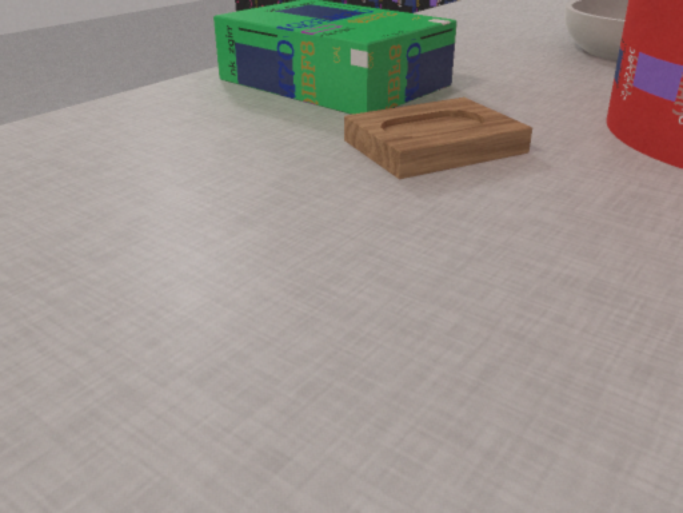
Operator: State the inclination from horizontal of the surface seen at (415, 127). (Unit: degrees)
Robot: about 2°
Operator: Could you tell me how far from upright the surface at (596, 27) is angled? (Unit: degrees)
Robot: about 8°
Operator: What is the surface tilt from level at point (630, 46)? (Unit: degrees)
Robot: about 89°
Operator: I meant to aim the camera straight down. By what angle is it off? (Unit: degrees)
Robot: about 60°
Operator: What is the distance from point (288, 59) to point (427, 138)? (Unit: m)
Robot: about 0.12 m
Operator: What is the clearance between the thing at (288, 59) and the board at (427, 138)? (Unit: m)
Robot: about 0.02 m
